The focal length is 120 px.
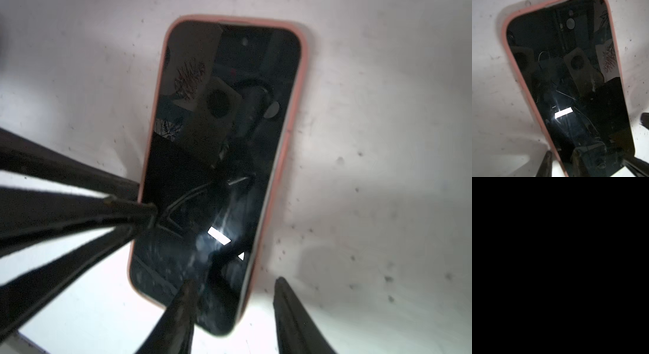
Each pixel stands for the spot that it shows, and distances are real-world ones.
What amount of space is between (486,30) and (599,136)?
0.362ft

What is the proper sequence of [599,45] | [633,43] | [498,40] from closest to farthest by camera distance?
[498,40]
[599,45]
[633,43]

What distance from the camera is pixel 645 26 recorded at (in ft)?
0.38

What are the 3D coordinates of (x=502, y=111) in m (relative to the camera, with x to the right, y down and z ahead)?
(-0.038, 0.014, 0.077)

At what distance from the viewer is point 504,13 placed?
68 mm

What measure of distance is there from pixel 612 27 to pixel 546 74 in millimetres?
69

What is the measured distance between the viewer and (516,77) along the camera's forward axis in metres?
0.08

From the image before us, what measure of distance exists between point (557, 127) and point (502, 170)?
0.05m

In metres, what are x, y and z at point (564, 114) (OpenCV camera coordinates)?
(0.003, 0.018, 0.090)

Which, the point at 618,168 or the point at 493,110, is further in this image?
the point at 618,168

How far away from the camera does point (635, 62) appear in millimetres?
119

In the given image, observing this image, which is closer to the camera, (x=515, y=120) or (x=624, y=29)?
(x=515, y=120)

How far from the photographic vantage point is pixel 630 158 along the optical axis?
3.53 inches

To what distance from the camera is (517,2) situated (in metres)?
0.07

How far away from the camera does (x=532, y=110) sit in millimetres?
85

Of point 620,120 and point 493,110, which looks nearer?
point 493,110

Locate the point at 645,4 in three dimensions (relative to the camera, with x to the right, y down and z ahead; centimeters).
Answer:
(8.1, -7.5, 11.1)

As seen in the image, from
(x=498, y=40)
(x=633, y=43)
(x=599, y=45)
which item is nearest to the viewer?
(x=498, y=40)

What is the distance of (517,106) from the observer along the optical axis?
0.08 m

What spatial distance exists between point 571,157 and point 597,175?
1.44 inches

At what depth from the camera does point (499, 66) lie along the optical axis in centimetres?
7.2

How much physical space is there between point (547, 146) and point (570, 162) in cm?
2.4

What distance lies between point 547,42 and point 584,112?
5.7 cm
